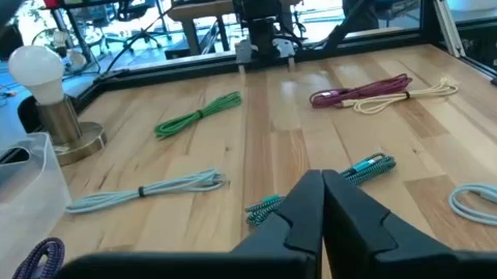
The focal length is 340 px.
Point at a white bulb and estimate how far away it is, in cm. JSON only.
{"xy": [35, 63], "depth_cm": 42.3}
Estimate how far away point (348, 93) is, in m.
0.519
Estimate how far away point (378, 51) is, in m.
0.732
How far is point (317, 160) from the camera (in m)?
0.393
